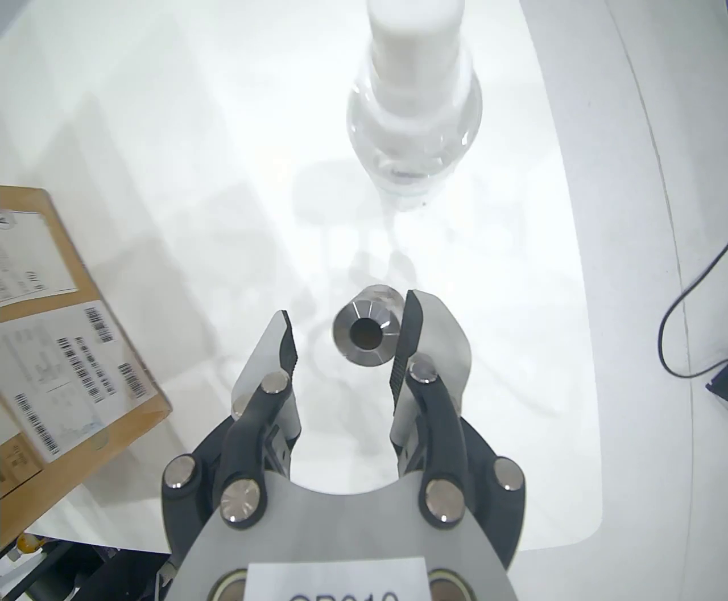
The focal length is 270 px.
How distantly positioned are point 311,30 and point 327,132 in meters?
0.06

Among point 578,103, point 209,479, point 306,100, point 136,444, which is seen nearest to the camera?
point 209,479

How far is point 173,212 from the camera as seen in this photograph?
0.21 metres

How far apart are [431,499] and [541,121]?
194mm

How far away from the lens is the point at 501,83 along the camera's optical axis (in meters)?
0.15

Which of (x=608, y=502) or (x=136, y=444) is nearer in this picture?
(x=136, y=444)

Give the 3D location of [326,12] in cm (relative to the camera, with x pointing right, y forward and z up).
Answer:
(-1.8, 15.5, 17.1)

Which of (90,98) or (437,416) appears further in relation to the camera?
(90,98)

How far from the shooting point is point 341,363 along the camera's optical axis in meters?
0.22

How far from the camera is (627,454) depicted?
2.413 feet

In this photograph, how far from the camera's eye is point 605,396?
0.71m

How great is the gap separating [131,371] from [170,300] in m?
0.08

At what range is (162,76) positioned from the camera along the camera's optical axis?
0.18m

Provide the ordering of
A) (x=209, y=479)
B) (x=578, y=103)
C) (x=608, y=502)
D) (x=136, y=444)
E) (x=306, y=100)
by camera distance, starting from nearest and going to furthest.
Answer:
(x=209, y=479)
(x=306, y=100)
(x=136, y=444)
(x=578, y=103)
(x=608, y=502)

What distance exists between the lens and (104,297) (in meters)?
0.24

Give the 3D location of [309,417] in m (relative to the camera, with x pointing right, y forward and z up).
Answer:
(-0.042, 0.236, -0.104)

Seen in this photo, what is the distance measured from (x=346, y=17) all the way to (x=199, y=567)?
0.24m

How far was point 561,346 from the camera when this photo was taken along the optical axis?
18.2cm

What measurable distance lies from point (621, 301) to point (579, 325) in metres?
0.70

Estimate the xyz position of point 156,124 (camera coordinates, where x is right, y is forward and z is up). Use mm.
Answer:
(-147, 191, 125)

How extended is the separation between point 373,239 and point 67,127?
268 millimetres

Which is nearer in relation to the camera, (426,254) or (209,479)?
(209,479)

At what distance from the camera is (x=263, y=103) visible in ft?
0.58
